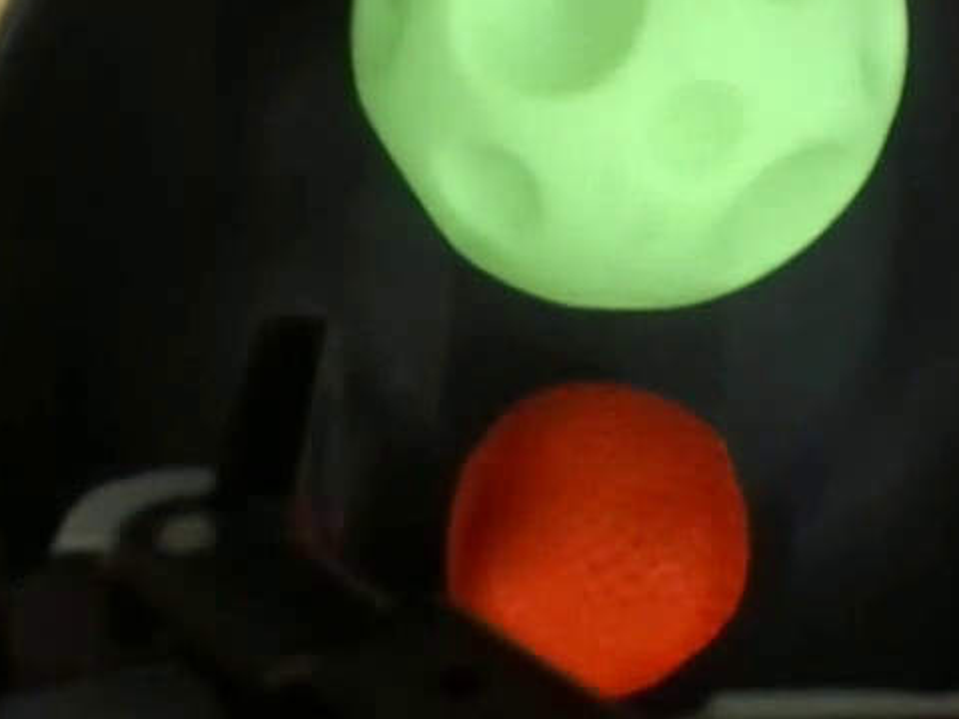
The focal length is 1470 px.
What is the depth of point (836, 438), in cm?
23.3
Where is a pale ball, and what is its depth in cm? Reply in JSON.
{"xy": [634, 30], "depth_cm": 14.7}
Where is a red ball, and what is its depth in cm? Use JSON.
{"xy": [598, 542], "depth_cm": 19.1}
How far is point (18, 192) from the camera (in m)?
0.150
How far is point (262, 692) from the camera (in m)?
0.092
